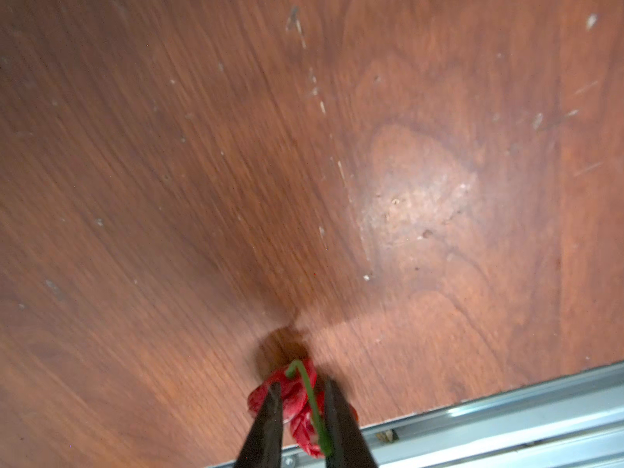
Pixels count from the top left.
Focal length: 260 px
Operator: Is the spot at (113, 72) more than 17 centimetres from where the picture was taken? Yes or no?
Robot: No
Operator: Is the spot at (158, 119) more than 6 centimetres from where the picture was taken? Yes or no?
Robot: Yes
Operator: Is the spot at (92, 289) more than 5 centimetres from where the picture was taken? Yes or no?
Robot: Yes
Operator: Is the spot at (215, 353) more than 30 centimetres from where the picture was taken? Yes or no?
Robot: No
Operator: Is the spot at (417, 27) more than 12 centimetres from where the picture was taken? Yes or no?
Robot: No
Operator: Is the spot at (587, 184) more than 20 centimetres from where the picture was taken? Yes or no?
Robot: No
